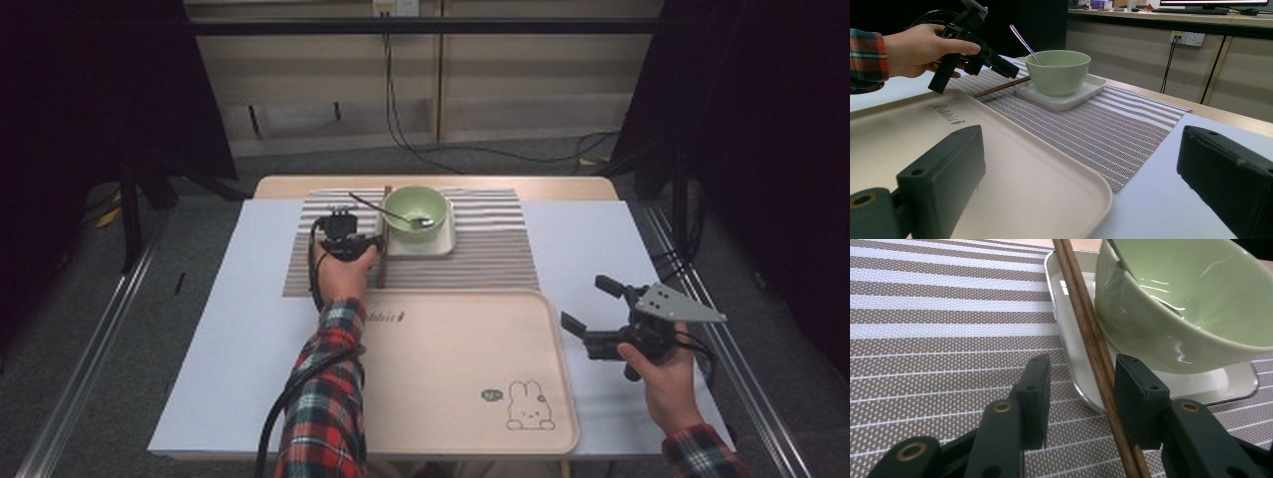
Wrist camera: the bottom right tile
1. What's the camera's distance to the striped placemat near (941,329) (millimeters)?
137 millimeters
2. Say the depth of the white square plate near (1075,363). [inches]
5.7 inches
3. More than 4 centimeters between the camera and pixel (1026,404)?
yes
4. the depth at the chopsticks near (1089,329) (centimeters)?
13.7 centimeters
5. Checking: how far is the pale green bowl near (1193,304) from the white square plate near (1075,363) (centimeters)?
11.7 centimeters
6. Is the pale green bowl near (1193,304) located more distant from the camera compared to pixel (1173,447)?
yes
